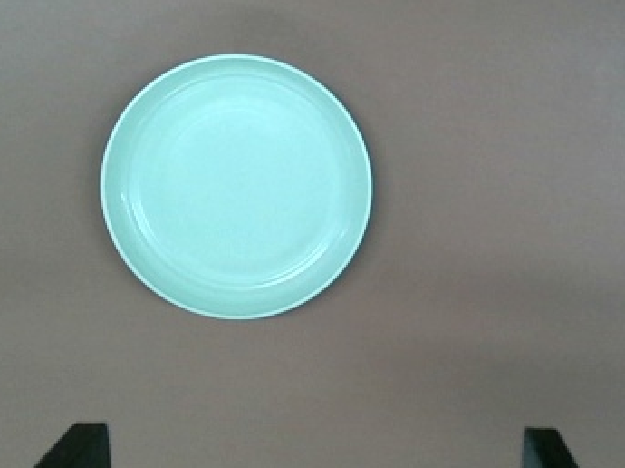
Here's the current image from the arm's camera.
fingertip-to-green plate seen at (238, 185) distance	39 centimeters
